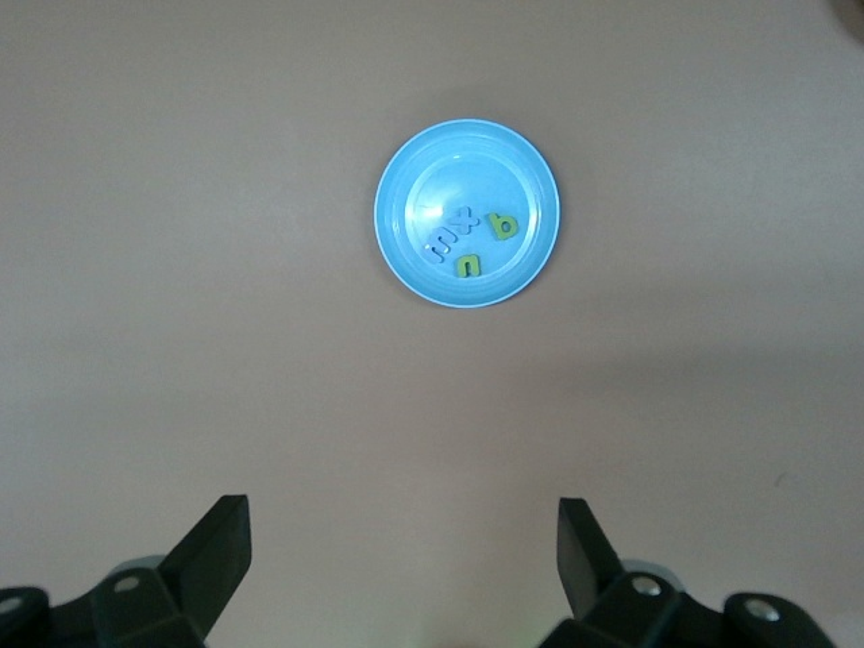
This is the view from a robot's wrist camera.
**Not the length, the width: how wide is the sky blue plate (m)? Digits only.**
0.200

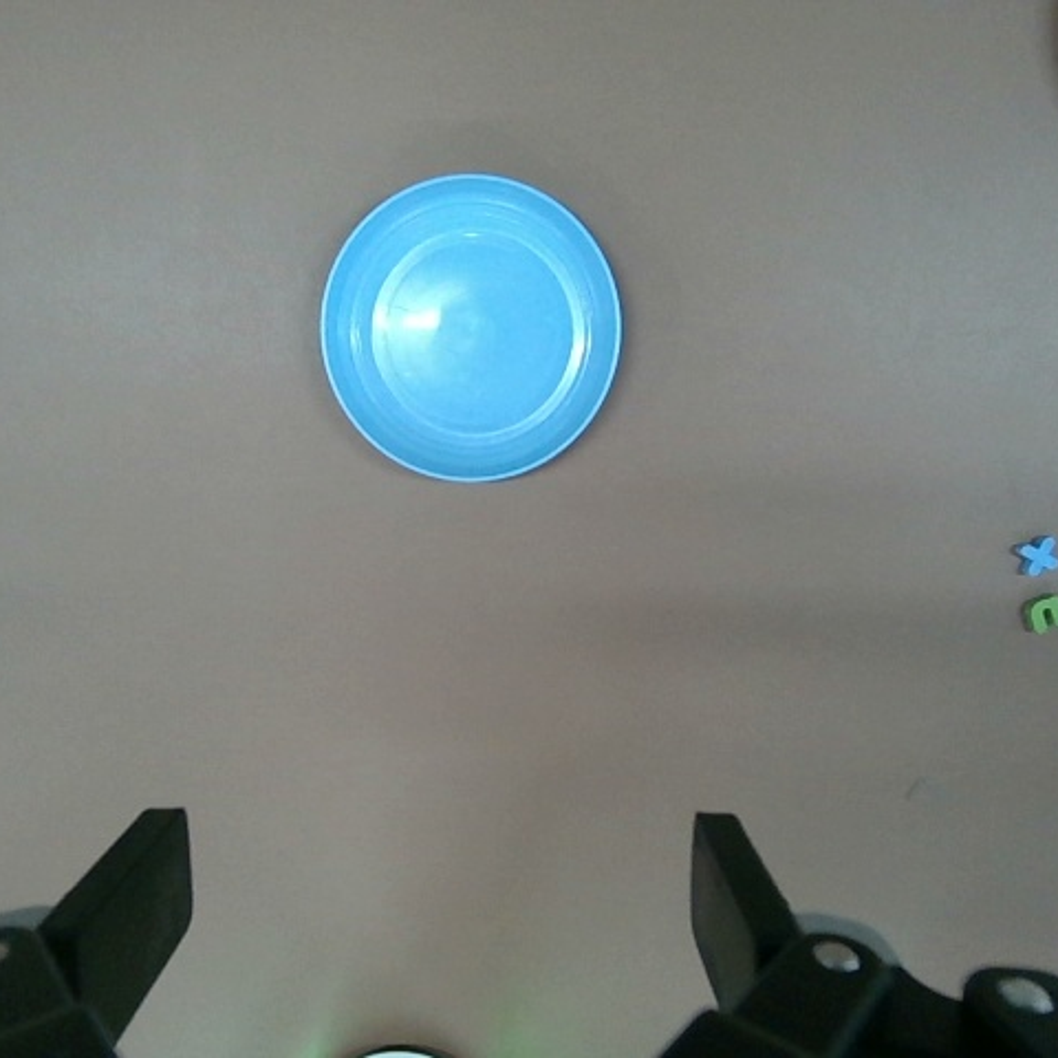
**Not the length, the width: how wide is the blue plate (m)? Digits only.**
0.201

